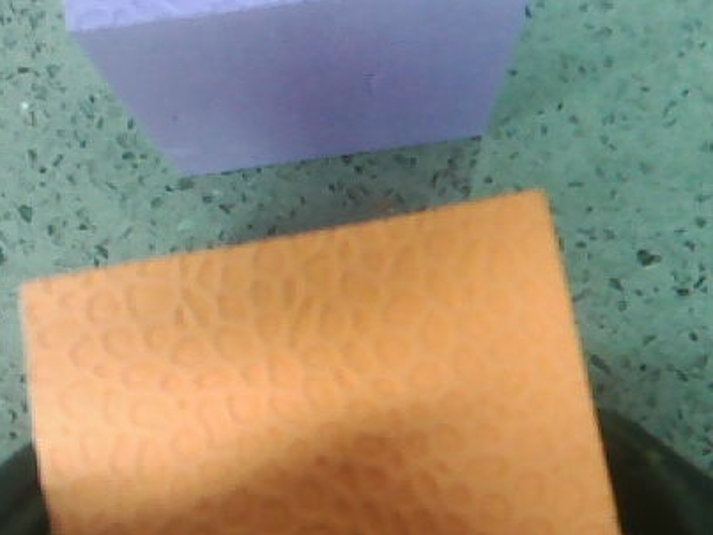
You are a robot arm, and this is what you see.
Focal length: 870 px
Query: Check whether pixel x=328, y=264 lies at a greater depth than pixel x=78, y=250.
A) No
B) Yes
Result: A
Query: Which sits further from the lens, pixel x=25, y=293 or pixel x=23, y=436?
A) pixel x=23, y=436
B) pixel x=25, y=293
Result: A
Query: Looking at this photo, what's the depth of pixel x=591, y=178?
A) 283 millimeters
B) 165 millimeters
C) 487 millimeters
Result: B
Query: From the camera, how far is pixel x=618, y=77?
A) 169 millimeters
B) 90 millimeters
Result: A
